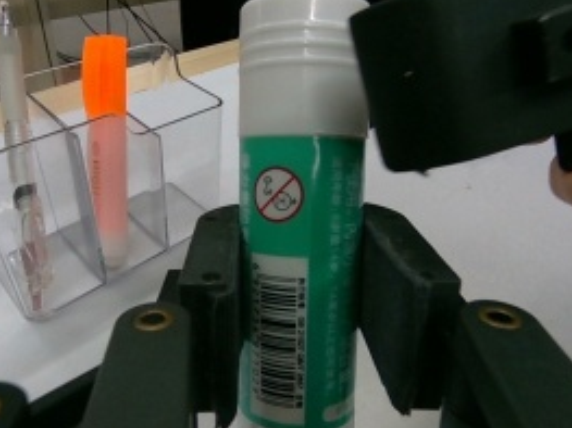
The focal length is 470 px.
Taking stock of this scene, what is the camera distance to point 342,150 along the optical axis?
0.080 meters

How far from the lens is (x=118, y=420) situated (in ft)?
0.149

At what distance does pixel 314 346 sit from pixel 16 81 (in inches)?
7.96

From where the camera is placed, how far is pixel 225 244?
0.260ft

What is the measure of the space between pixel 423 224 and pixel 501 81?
27.2 centimetres

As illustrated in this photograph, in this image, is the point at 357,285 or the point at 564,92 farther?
the point at 357,285

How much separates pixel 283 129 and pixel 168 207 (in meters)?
0.195

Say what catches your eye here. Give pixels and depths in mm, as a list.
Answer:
- glue stick (301, 222): 80 mm
- white pen (20, 146): 180 mm
- orange marker (107, 146): 209 mm

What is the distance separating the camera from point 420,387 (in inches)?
2.76

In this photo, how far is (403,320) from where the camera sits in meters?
0.071

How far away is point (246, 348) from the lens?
8.6 cm

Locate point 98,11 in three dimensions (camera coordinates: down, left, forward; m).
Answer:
(-0.697, 0.645, 1.582)

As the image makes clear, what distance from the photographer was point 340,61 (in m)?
0.078

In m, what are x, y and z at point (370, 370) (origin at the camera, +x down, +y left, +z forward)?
(0.077, -0.042, 0.236)

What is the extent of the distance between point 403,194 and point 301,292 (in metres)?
0.286

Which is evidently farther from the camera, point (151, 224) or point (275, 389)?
point (151, 224)

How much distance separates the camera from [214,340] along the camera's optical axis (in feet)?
0.216

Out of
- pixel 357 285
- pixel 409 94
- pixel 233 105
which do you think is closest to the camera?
pixel 409 94
